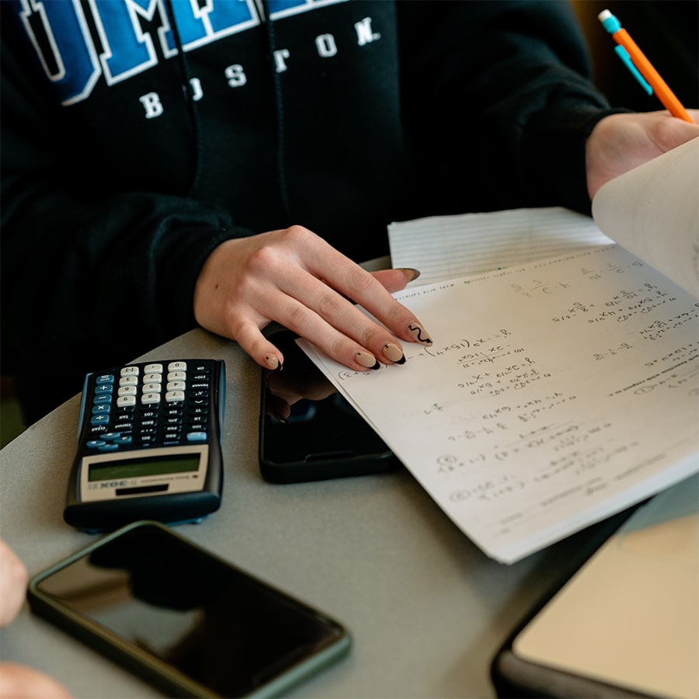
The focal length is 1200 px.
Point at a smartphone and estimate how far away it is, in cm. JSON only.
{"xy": [311, 425], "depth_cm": 66.0}
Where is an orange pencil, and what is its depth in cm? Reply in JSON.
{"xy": [641, 66], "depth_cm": 83.0}
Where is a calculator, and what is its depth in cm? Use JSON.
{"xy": [147, 444], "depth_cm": 64.6}
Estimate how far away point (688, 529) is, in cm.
58.3
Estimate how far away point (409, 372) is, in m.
0.688
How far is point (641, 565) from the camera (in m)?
0.565
